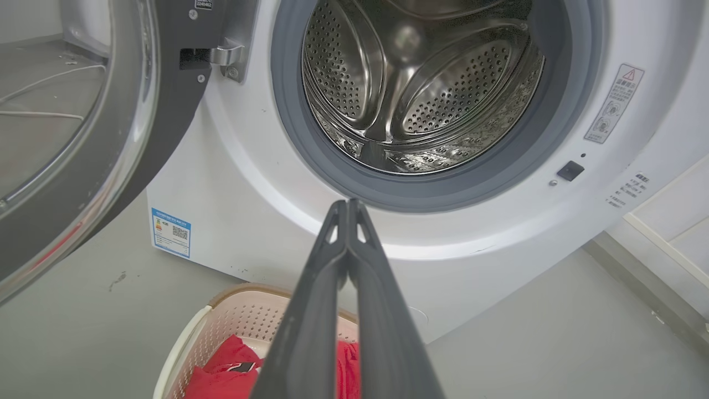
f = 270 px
1. Is point (135, 275) nearer to the point the photo was taken from than point (412, 105)?
Options: Yes | No
Yes
2. Point (540, 34) or point (542, 256), farther from camera?
Options: point (540, 34) | point (542, 256)
point (542, 256)
3. Find which of point (63, 328) and point (288, 15) lies farther from the camera.
Options: point (288, 15) | point (63, 328)
point (63, 328)
4. How far is point (101, 206) from where the picture was taken?
Options: 155 mm | 285 mm
155 mm
5. How far apart are point (288, 15) and point (63, 328) in real space, point to point?
Options: 557 mm | 327 mm
557 mm
